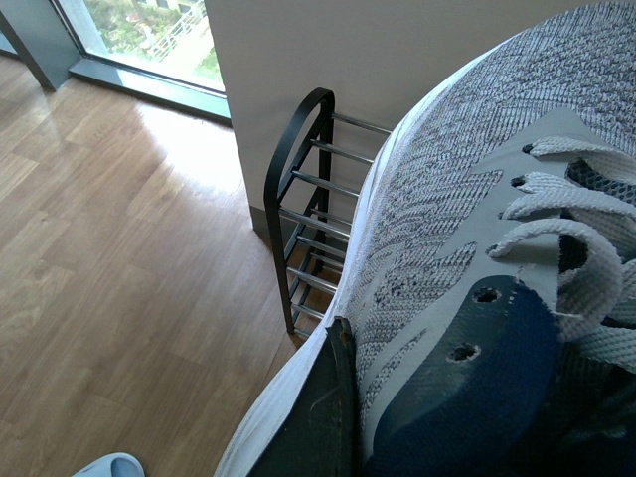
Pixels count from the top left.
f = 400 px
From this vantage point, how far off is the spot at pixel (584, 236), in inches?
Close to 3 in.

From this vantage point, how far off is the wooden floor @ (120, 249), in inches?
Close to 40 in.

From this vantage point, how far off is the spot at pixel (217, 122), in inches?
Close to 50 in.

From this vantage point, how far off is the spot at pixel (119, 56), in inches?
Close to 53 in.

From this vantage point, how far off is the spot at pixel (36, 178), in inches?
Close to 45 in.

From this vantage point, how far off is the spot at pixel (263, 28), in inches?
Close to 20 in.

